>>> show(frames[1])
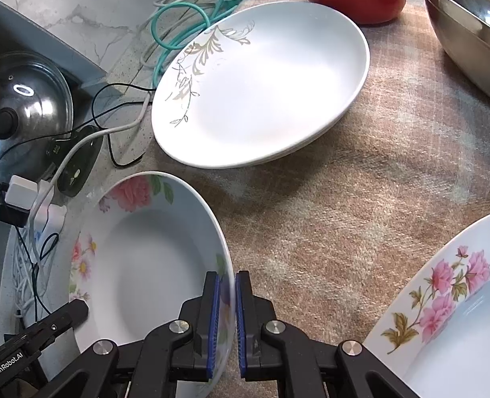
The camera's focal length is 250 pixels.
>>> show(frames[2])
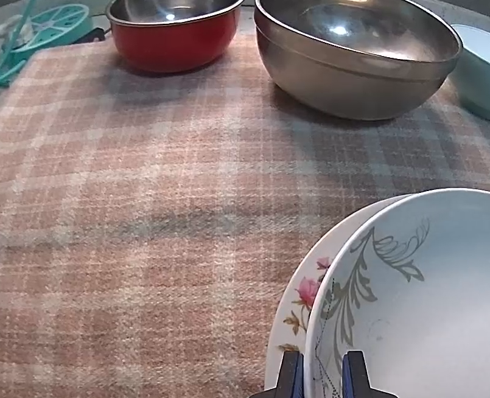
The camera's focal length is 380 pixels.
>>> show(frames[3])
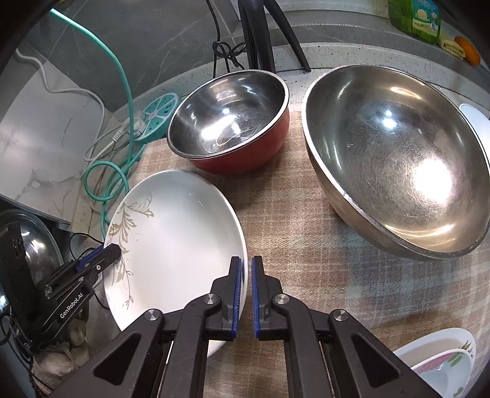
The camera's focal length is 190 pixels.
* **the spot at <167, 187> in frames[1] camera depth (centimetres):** 15.8
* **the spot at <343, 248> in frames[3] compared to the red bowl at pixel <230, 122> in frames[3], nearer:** spot at <343, 248> in frames[3]
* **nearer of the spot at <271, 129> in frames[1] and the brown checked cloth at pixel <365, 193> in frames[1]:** brown checked cloth at pixel <365, 193> in frames[1]
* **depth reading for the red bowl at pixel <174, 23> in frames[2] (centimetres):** 23.5
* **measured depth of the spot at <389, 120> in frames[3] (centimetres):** 10.3
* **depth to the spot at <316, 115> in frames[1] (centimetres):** 15.5
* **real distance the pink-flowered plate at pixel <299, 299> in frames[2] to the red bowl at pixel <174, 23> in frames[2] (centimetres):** 19.8
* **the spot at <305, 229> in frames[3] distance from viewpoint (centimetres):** 14.0
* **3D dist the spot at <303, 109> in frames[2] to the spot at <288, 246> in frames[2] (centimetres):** 11.3
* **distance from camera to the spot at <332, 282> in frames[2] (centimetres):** 12.4
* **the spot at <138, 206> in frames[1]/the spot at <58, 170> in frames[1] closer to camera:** spot at <138, 206> in frames[1]
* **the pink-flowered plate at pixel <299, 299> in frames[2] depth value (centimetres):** 15.0
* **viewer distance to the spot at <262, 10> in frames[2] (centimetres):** 21.2
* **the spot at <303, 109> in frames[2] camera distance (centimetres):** 26.2
